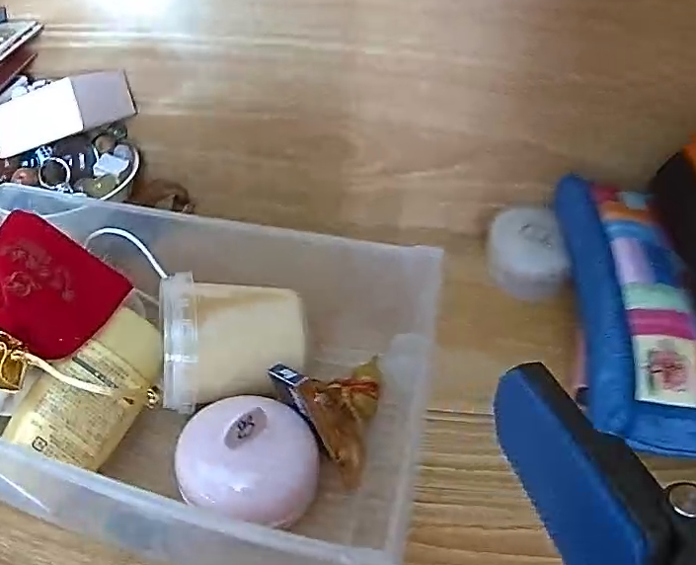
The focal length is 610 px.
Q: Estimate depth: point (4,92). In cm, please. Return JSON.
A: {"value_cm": 34.9}
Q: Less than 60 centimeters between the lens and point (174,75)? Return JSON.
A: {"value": true}
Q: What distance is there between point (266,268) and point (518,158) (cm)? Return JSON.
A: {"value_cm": 19.5}
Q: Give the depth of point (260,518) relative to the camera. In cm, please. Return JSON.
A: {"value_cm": 23.6}
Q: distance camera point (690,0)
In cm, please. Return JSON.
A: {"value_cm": 31.0}
